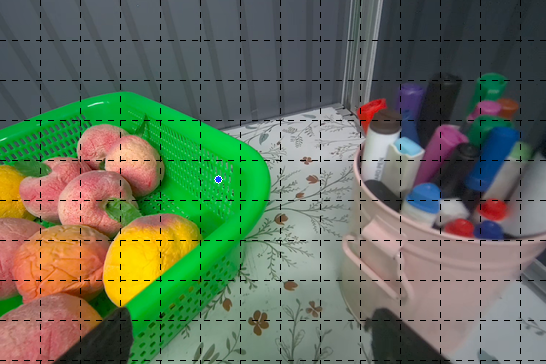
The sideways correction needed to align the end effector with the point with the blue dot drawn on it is 1.5 inches left.
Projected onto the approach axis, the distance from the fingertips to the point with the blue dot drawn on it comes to 6.2 inches.
